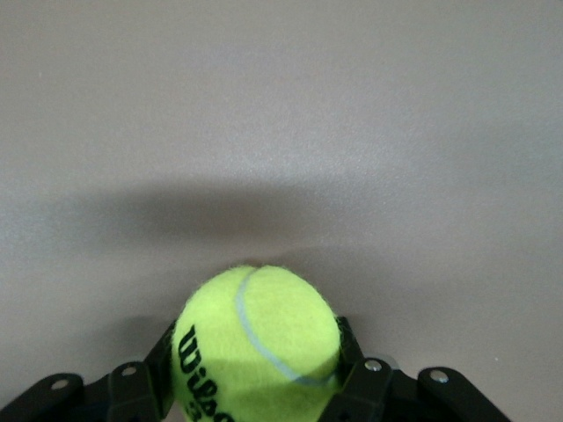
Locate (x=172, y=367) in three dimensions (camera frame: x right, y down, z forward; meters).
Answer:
(-0.040, 0.056, 0.123)

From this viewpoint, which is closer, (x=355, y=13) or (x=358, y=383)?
(x=358, y=383)

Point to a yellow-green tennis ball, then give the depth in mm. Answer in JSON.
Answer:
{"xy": [255, 346], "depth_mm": 114}

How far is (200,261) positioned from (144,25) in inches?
4.48

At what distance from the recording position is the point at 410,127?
0.164m

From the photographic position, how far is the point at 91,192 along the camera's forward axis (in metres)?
0.159

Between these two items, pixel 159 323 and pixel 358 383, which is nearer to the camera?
pixel 358 383

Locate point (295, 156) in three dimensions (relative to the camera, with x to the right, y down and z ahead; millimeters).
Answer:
(5, -26, 162)

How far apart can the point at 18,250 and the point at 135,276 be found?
0.182ft

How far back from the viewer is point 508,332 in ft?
0.554

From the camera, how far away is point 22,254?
0.158 metres

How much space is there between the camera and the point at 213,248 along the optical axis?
16.2 cm

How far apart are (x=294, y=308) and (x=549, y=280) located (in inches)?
5.35

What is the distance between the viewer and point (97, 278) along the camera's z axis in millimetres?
160

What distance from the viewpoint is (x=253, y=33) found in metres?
0.159

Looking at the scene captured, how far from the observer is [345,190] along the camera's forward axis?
0.163m

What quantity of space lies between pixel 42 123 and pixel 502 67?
221 millimetres
